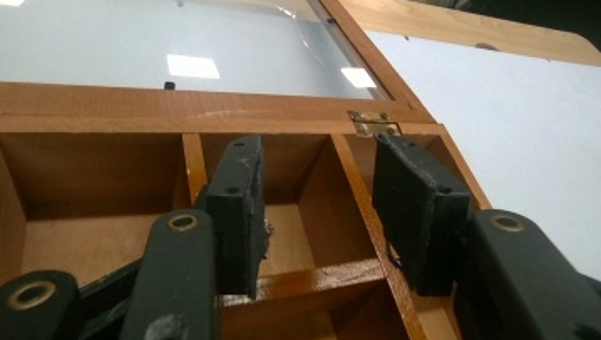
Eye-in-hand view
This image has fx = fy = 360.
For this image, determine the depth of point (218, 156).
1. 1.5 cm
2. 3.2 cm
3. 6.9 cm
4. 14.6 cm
4
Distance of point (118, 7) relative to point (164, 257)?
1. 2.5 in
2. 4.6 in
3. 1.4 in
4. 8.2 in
4
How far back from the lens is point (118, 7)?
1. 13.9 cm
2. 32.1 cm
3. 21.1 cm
3
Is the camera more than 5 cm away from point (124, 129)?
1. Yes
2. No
1
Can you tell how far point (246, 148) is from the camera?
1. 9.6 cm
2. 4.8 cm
1
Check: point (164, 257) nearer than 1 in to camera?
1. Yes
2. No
2
